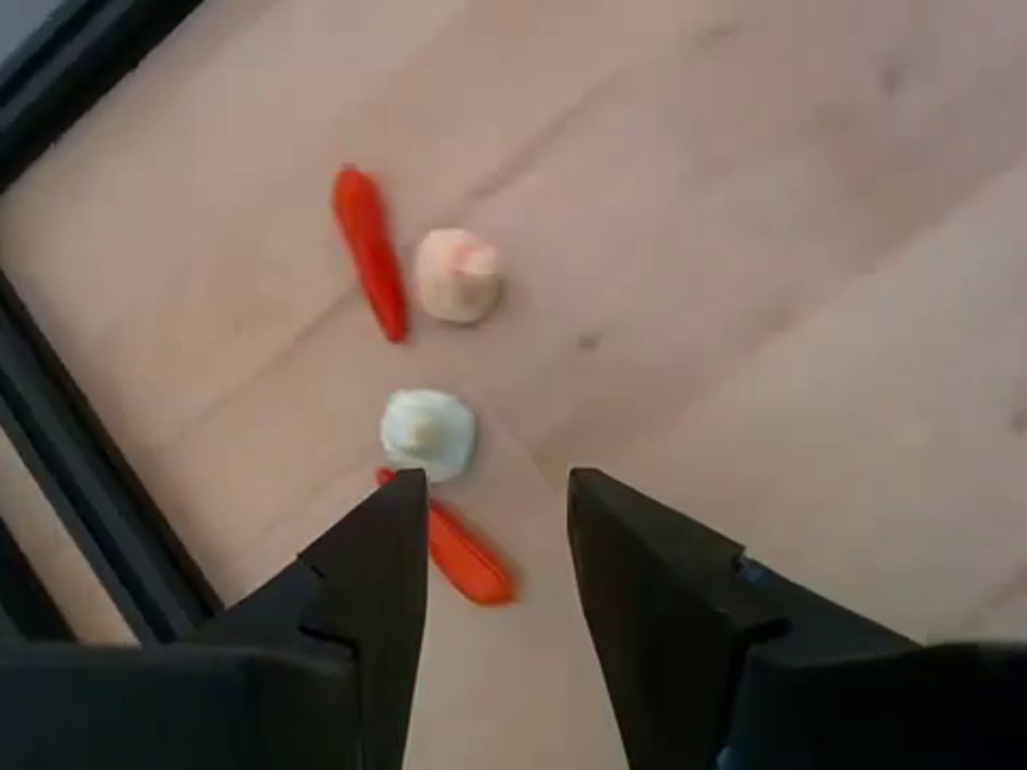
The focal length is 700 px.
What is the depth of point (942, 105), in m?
0.188
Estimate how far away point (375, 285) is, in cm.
21.4
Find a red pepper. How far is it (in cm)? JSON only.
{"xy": [356, 202], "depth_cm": 21.5}
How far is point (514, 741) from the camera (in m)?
0.211
